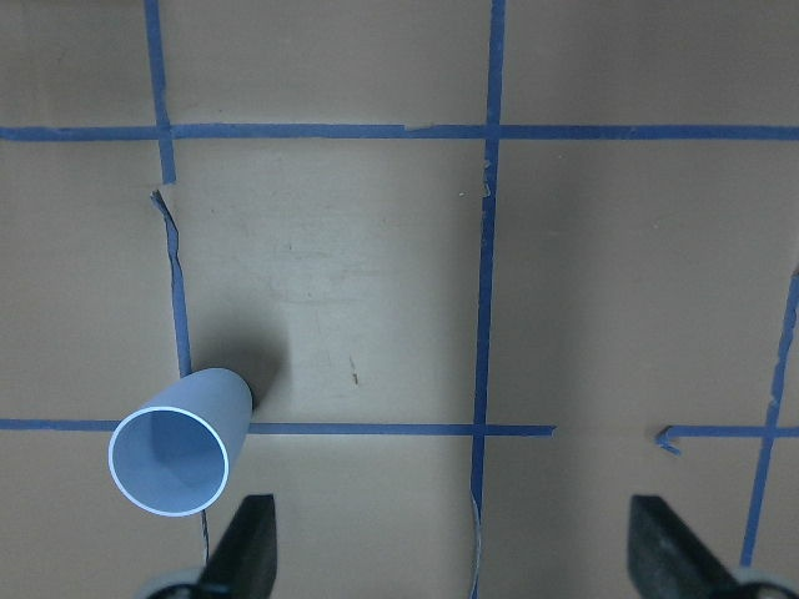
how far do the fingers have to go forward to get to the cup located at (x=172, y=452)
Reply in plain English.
The approach-axis offset between the TCP and the cup located at (x=172, y=452) is 265 mm.
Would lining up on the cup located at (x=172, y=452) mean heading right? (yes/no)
no
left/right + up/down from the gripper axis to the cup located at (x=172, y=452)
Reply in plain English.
To line the gripper up with the cup located at (x=172, y=452) in its own frame, it should move 187 mm to the left and 87 mm down.
